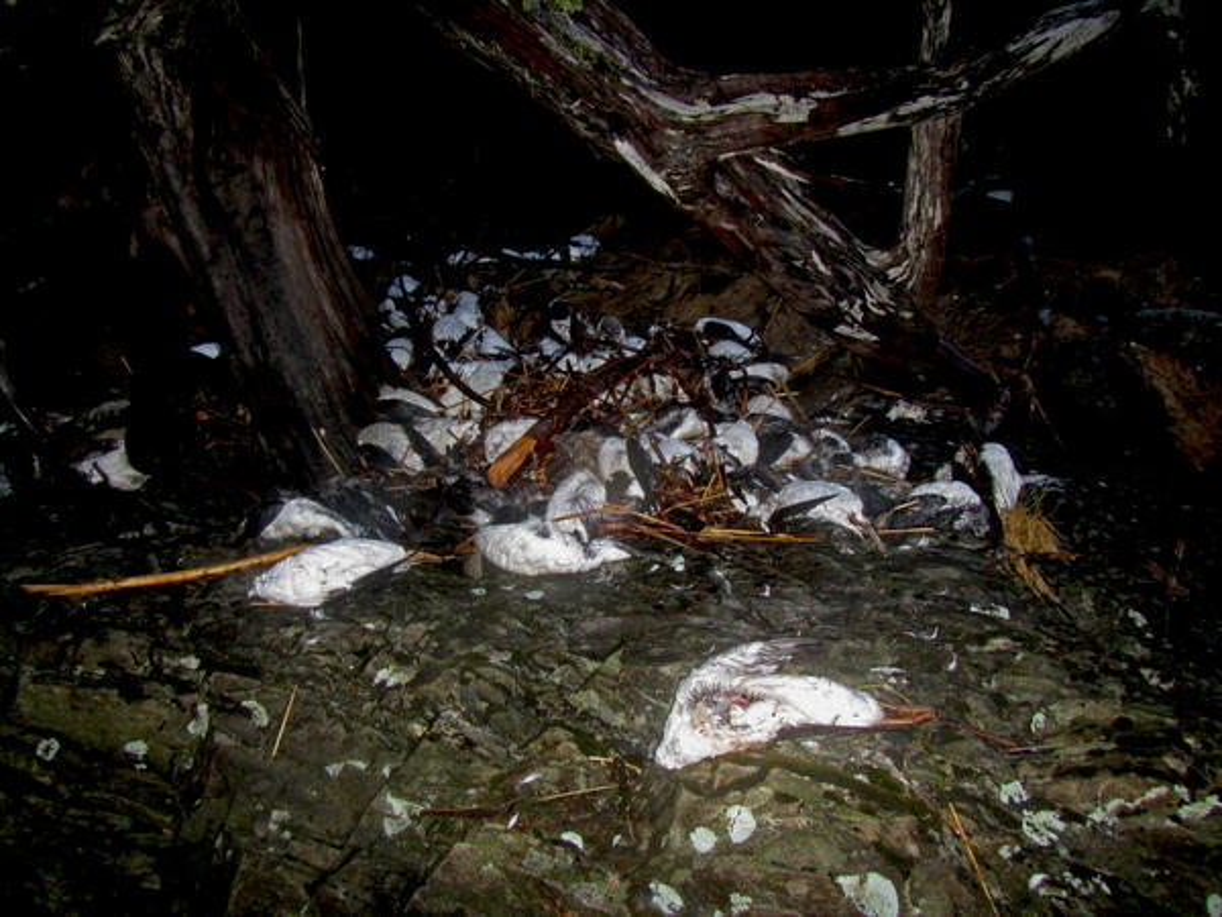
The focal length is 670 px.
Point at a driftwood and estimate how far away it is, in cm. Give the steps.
Position in the image: (161, 575)
Edge pixels: (27, 591), (308, 547)
Size in pixels = √((308 - 27)² + (591 - 547)²) = 284 px
Actual size ≈ 48.0 cm
Distance = focal length · actual size / size in pixels = 670 · 48.0 / 284 = 113.2 cm
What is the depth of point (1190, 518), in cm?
131.5
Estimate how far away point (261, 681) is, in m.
1.008
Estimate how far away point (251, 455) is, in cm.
149.7
